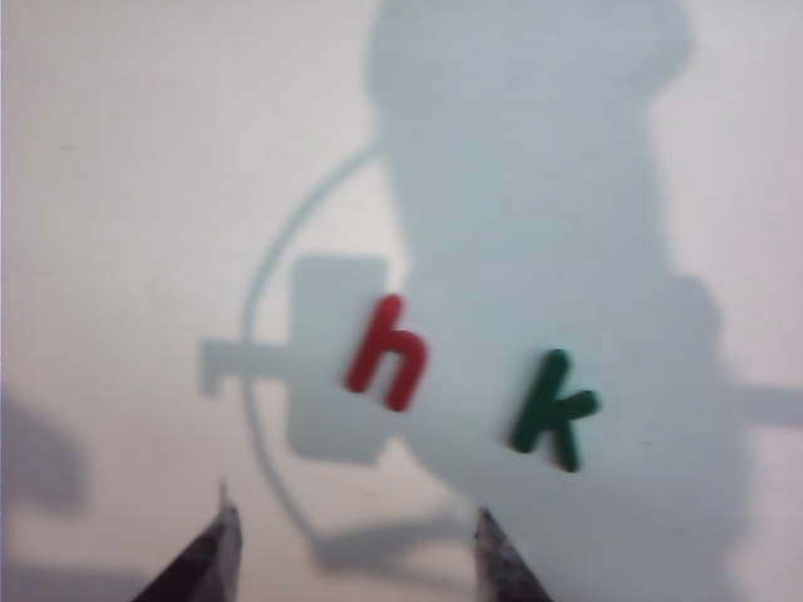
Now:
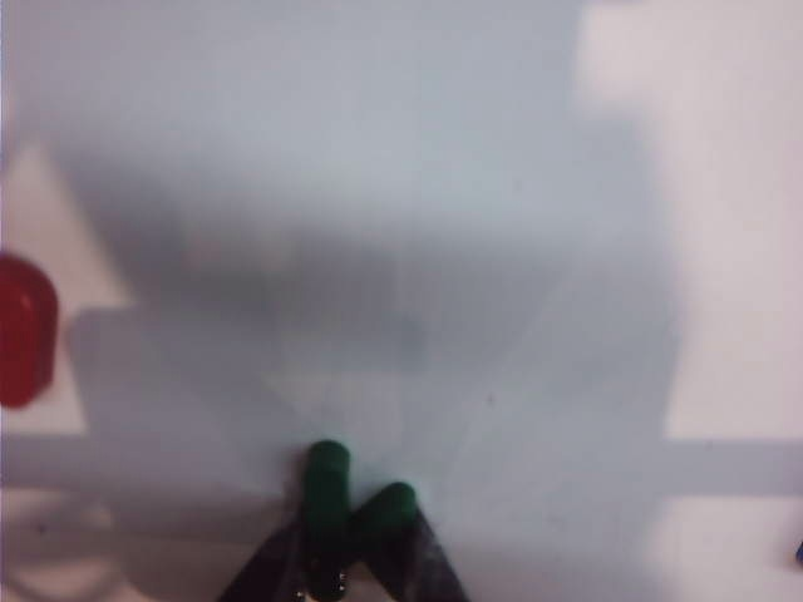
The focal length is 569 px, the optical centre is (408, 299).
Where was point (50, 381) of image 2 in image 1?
[416, 392]
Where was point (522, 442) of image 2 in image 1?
[664, 462]
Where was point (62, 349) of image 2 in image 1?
[427, 376]
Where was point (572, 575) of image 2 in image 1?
[691, 563]
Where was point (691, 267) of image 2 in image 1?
[762, 368]
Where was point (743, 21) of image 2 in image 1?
[781, 255]
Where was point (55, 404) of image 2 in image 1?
[413, 405]
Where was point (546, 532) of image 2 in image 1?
[675, 527]
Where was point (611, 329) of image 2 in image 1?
[718, 398]
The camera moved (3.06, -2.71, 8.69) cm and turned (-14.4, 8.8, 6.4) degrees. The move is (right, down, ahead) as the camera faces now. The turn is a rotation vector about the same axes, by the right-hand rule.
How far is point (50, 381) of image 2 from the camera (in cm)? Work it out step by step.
Match in image 1: (416, 392)
Lens distortion: small
Without the rotation = (416, 392) rotated by (14.4, -8.8, -6.4) degrees = (330, 252)
Shift in x = 330 − 50 = 280 px
Pixels from centre = 330 − 408 = -78 px
Depth = (focal length × move right − pixels from centre × move ahead) / shift = (569 × 3.06 − (-78) × 8.69) / 280 = (1741.14 − (-677.82)) / 280 = 2418.96 / 280 = 8.6 cm
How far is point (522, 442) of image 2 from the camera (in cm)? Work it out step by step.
Match in image 1: (664, 462)
Lens distortion: small
Without the rotation = (664, 462) rotated by (14.4, -8.8, -6.4) degrees = (566, 288)
Shift in y = 288 − 442 = -154 px
Pixels from centre = 288 − 299 = -11 px
Depth = (focal length × move down − pixels from centre × move ahead) / shift = (569 × (-2.71) − (-11) × 8.69) / (-154) = (-1541.99 − (-95.59)) / (-154) = -1446.4 / (-154) = 9.4 cm
